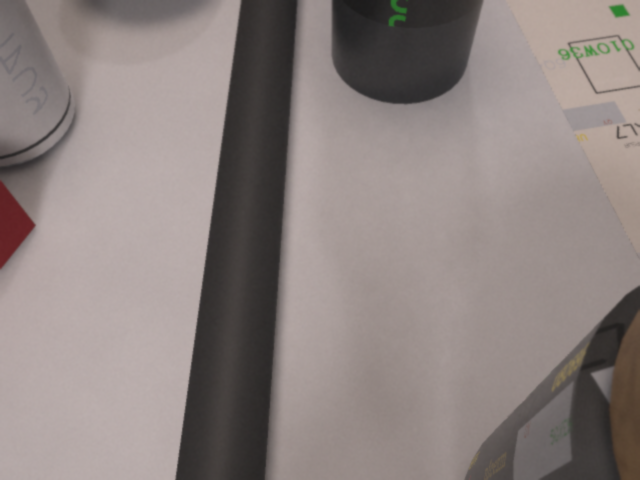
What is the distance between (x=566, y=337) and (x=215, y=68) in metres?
0.179

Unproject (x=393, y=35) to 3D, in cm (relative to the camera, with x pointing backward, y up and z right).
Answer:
(-22.9, 7.5, 2.7)

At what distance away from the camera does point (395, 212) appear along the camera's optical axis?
0.232m

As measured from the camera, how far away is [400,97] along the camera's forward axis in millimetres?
256

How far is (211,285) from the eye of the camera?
0.192m

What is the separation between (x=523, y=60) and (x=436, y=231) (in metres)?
0.098

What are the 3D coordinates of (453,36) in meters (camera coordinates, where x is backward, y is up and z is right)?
(-0.233, 0.077, 0.050)

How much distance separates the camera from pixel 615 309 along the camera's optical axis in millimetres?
102

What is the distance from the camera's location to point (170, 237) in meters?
0.228

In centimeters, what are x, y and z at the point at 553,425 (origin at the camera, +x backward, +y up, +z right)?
(-10.3, -3.1, 3.9)

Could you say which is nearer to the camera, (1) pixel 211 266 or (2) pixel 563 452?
(2) pixel 563 452

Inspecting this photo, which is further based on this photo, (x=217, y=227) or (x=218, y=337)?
(x=217, y=227)

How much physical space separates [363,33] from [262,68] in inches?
1.59

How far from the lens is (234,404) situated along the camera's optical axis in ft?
0.564

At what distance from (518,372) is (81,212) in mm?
167

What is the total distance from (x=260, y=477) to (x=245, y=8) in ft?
0.600

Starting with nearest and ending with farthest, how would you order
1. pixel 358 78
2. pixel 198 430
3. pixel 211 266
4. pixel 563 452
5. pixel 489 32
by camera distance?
pixel 563 452 → pixel 198 430 → pixel 211 266 → pixel 358 78 → pixel 489 32

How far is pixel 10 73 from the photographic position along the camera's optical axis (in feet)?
0.696

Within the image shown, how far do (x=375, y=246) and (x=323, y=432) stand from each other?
69 millimetres

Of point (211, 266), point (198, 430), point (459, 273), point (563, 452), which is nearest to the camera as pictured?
point (563, 452)

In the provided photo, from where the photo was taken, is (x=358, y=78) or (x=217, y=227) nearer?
(x=217, y=227)

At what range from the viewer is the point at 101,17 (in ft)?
0.947

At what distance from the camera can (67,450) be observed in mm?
191
